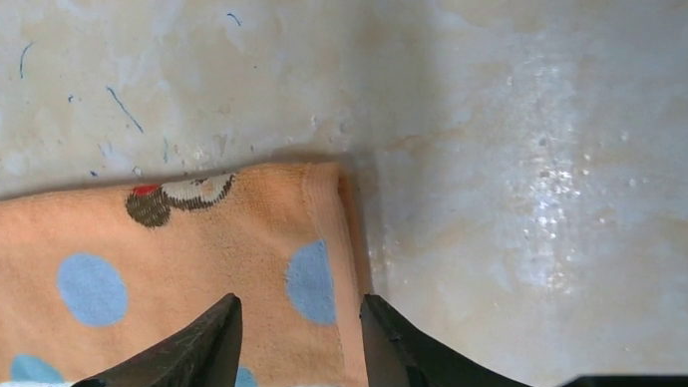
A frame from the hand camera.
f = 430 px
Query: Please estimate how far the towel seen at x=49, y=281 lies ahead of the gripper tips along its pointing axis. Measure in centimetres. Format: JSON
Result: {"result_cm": 5.6}
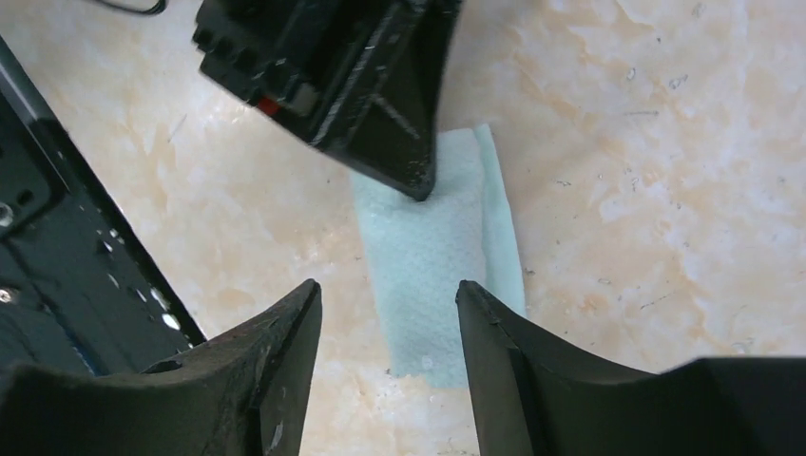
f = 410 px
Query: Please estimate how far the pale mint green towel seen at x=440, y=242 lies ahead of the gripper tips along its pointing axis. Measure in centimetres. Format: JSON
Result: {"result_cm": 5.0}
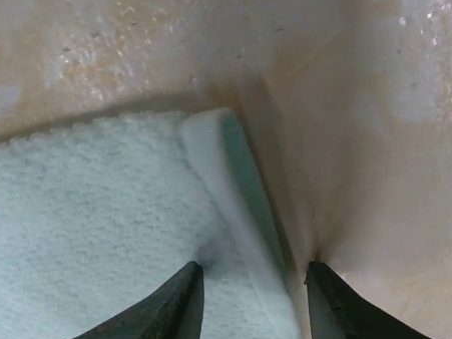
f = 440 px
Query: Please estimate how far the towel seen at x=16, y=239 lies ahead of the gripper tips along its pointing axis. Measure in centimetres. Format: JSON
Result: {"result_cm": 1.2}
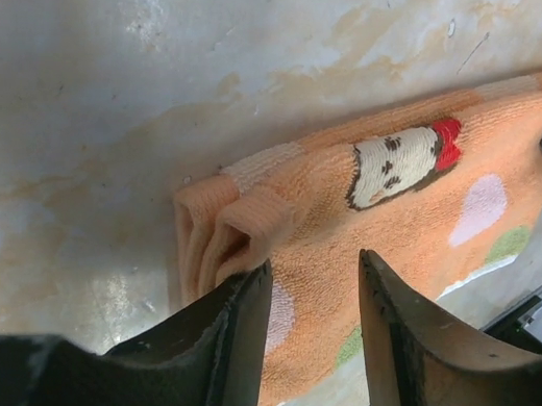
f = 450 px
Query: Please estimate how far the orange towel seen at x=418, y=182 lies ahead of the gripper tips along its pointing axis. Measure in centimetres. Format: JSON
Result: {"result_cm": 2.9}
